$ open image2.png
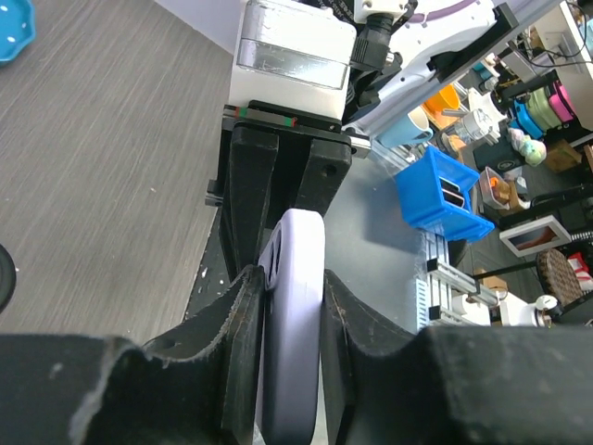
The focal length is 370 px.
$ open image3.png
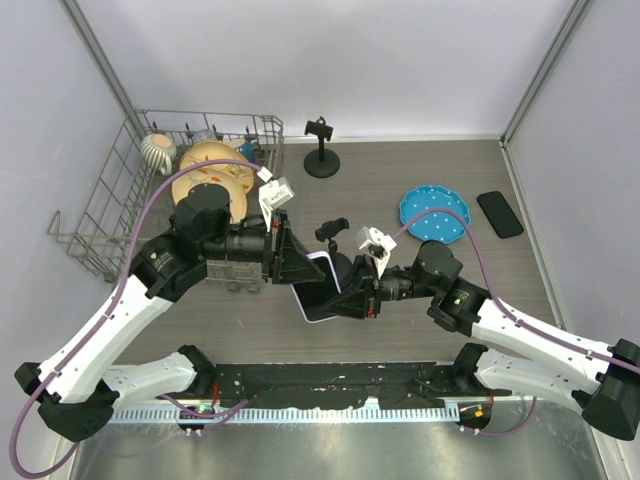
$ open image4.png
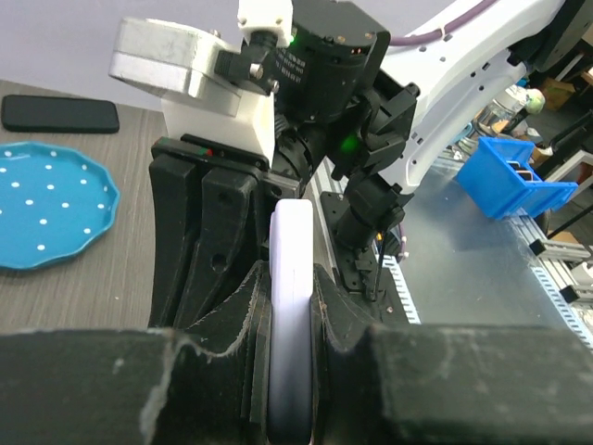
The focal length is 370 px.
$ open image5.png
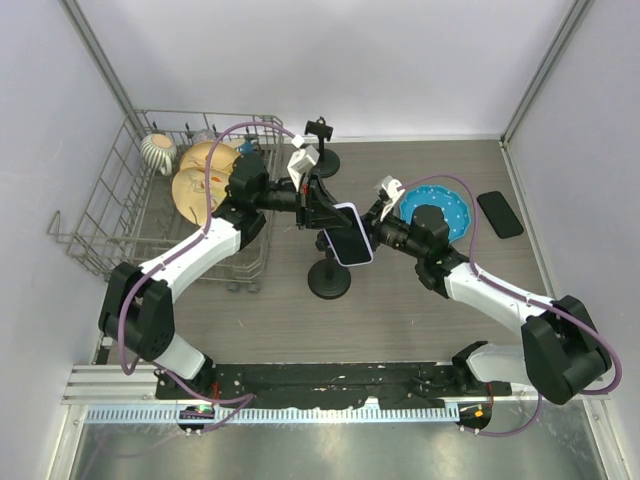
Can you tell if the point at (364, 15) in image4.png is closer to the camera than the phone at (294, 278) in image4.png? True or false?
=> false
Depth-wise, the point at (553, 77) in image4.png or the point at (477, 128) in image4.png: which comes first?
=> the point at (477, 128) in image4.png
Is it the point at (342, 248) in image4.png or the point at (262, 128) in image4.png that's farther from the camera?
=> the point at (342, 248) in image4.png
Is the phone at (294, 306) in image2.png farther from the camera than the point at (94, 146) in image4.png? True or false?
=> false
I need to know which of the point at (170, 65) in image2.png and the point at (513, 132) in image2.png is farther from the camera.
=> the point at (513, 132) in image2.png
